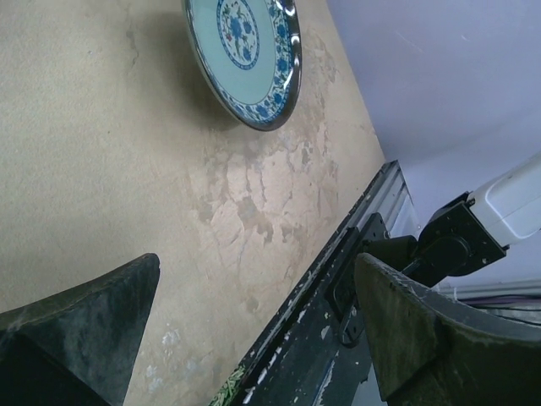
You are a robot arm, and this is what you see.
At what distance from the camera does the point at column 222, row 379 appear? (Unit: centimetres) 22
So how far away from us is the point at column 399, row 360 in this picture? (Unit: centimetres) 10
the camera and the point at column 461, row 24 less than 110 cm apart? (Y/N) Y
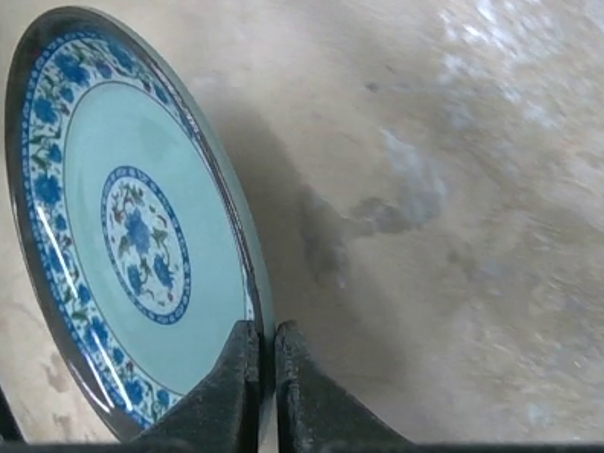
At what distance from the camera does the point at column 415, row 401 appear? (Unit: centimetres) 19
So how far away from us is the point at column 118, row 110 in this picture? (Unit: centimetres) 18
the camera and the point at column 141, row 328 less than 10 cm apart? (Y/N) N
